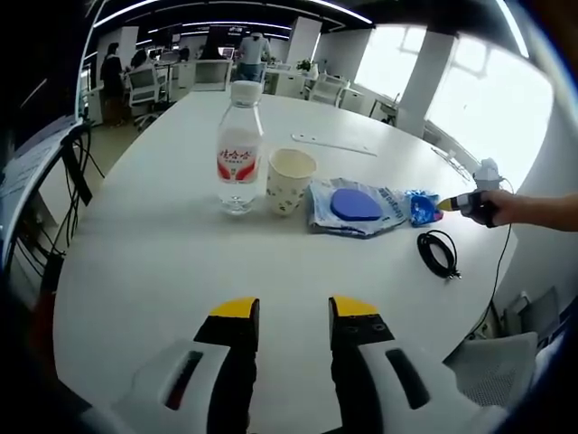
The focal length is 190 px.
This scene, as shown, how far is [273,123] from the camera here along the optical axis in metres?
0.547

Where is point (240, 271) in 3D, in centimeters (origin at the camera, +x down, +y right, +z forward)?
(6.5, -6.2, 20.6)

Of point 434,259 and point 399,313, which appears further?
point 434,259

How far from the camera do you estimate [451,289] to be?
0.813ft

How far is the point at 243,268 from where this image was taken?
210 mm

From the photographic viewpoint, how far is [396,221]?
326 millimetres

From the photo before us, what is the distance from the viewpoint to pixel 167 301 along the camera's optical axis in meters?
0.156

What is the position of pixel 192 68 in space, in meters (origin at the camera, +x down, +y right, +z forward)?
(-1.480, -1.025, 1.287)

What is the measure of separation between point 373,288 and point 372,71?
472.4 cm

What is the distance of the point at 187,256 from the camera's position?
0.200 meters

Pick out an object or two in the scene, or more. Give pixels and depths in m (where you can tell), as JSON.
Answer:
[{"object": "thin white strip", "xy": [331, 145], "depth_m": 0.520}, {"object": "coiled black cable", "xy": [438, 254]}, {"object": "paper cup", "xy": [290, 181], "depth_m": 0.226}, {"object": "white table", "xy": [144, 262], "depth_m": 0.174}, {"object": "blue lid", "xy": [355, 206], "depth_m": 0.323}, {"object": "clear water bottle", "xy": [238, 149]}]

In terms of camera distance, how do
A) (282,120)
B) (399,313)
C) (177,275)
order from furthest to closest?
(282,120)
(399,313)
(177,275)

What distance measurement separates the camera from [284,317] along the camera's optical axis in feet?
0.593

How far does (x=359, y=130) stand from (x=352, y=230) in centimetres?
62.2

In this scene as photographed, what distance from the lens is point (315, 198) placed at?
11.77 inches

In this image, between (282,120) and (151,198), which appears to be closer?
(151,198)

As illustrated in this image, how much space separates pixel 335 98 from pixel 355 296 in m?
3.186

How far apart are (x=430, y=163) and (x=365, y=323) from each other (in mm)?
1036
